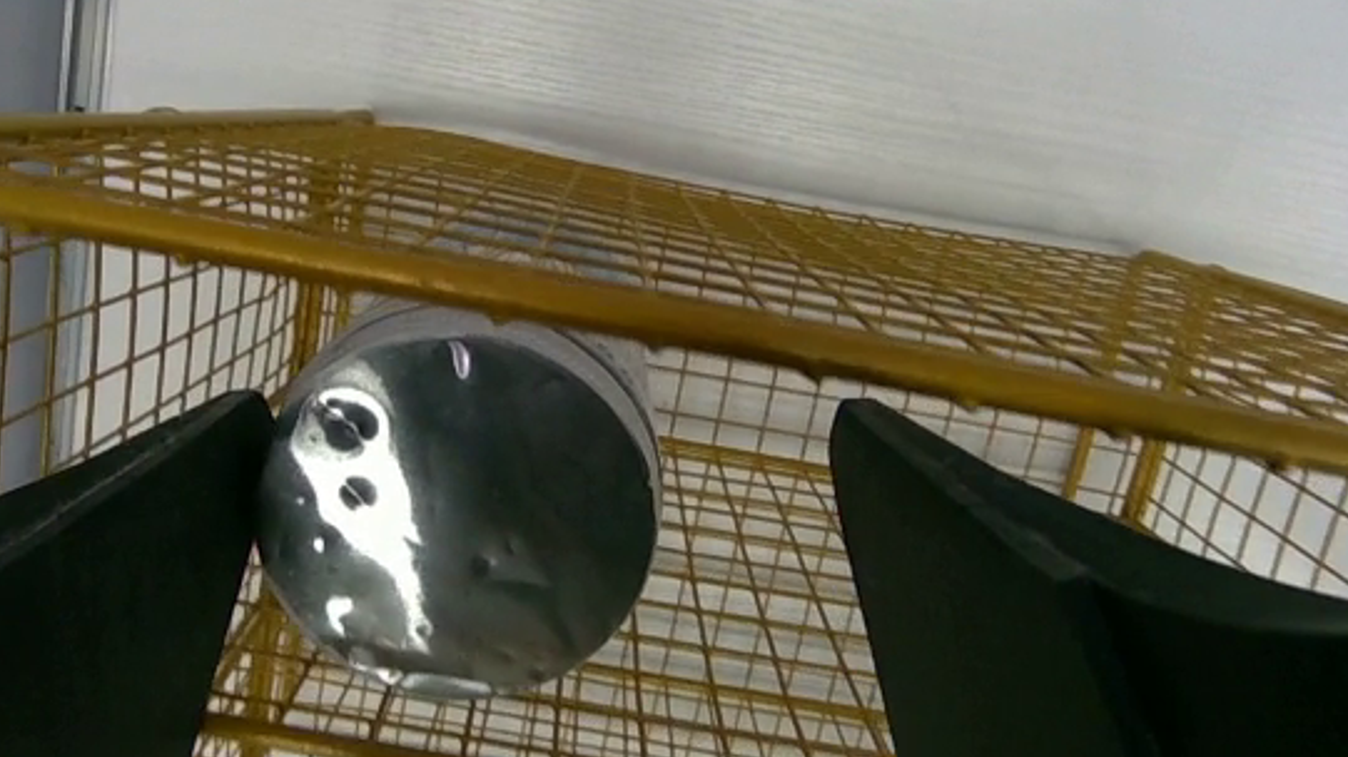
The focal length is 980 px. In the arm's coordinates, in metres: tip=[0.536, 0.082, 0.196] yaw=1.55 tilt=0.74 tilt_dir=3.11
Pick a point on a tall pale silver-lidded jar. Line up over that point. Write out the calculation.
Tall pale silver-lidded jar: pixel (462, 506)
Going straight down, the gripper lands at: (552, 413)
Error right in the picture: about -0.012 m
Error up in the picture: about -0.007 m
Picture right, in the arm's axes = (cos(yaw), sin(yaw)) = (cos(1.55), sin(1.55)) = (0.021, 1.000)
Picture up, in the arm's axes = (-sin(yaw), cos(yaw)) = (-1.000, 0.021)
Move = error right * picture right + error up * picture up = -0.012 * (0.021, 1.000) + (-0.007) * (-1.000, 0.021) = (0.007, -0.012) m
Target = tip + move = (0.536, 0.082) + (0.007, -0.012) = (0.543, 0.070) m
Distance to move = sqrt(0.007^2 + (-0.012)^2) = 0.014 m
Already lined up (within 0.02 m)? 0.014 < 0.02, so yes
